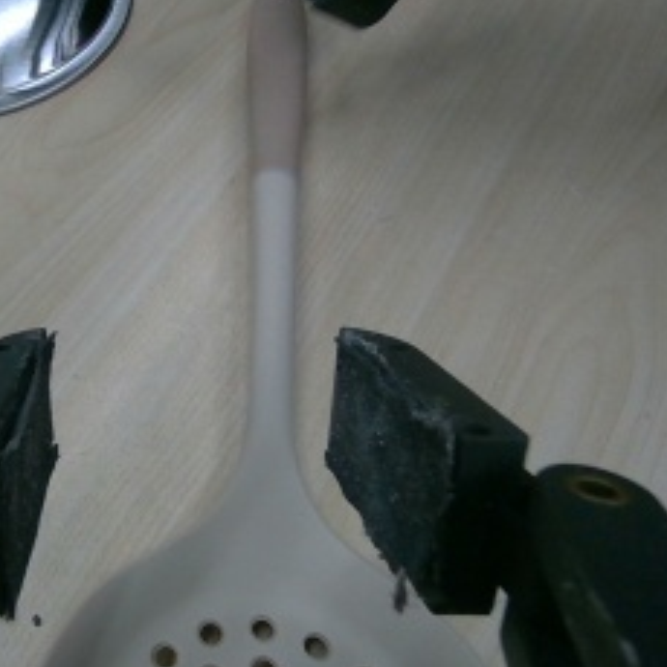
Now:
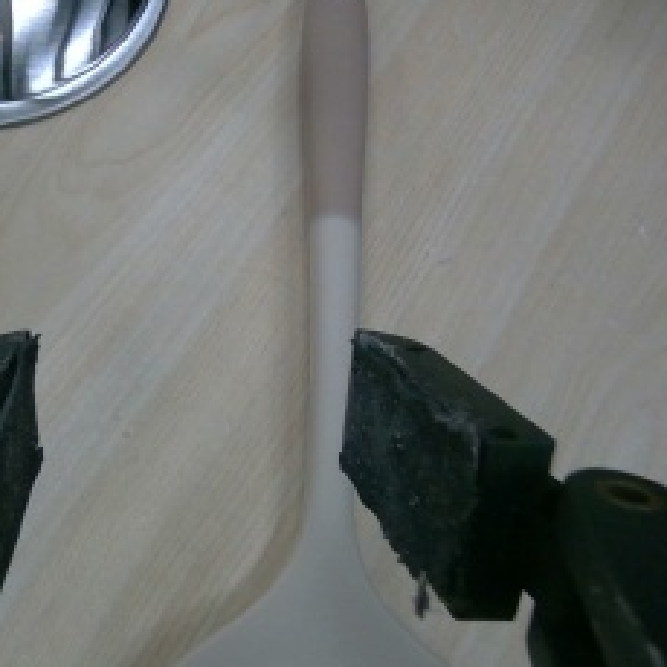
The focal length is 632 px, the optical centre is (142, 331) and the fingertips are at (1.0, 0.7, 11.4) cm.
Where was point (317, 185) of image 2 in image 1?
[261, 153]
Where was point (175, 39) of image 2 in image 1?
[135, 44]
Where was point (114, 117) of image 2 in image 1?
[77, 107]
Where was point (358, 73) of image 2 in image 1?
[298, 63]
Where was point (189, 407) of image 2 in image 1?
[138, 351]
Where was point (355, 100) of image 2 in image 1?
[295, 84]
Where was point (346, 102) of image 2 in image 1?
[287, 86]
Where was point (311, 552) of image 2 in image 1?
[253, 478]
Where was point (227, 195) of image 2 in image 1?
[179, 168]
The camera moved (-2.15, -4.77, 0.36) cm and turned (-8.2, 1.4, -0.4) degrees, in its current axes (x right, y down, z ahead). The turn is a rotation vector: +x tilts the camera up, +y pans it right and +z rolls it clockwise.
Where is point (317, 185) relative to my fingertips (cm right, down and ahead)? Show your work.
Match in image 1: (261, 153)
Lens distortion: small
Corrected for the turn = (261, 153) rotated by (8.2, -1.4, 0.4) degrees = (253, 52)
Parallax in y = 52 − 185 = -133 px
Pixels from centre = 52 − 331 = -279 px
Depth = (focal length × move down − pixels from centre × move ahead) ÷ parallax = (632 × (-4.77) − (-279) × 0.36) ÷ (-133) = (-3014.64 − (-100.44)) ÷ (-133) = -2914.2 ÷ (-133) = 21.9 cm
Right of the camera = (x − centre x) × depth ÷ focal length = (317 − 142) × 21.9 ÷ 632 = 6.1 cm
Down from the camera = (y − centre y) × depth ÷ focal length = (185 − 331) × 21.9 ÷ 632 = -5.1 cm
From the fingertips = (right, down, depth) − fingertips = (6.1, -5.1, 21.9) − (1.0, 0.7, 11.4) = (5.1, -5.8, 10.5) cm
Would the fingertips close on that exact spot? no
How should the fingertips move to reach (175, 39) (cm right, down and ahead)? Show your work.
Match in image 1: (135, 44)
Lens distortion: small
Corrected for the turn = (135, 44) rotated by (8.2, -1.4, 0.4) degrees = (121, -74)
Parallax in y = -74 − 39 = -113 px
Pixels from centre = -74 − 331 = -405 px
Depth = (focal length × move down − pixels from centre × move ahead) ÷ parallax = (632 × (-4.77) − (-405) × 0.36) ÷ (-113) = (-3014.64 − (-145.8)) ÷ (-113) = -2868.84 ÷ (-113) = 25.4 cm
Right of the camera = (x − centre x) × depth ÷ focal length = (175 − 142) × 25.4 ÷ 632 = 1.3 cm
Down from the camera = (y − centre y) × depth ÷ focal length = (39 − 331) × 25.4 ÷ 632 = -11.7 cm
From the fingertips = (right, down, depth) − fingertips = (1.3, -11.7, 25.4) − (1.0, 0.7, 11.4) = (0.3, -12.4, 14.0) cm
Would the fingertips close on that exact spot? no
